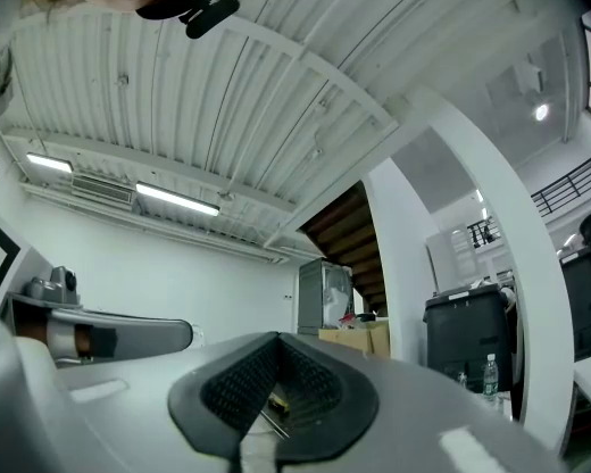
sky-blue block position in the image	no sky-blue block visible
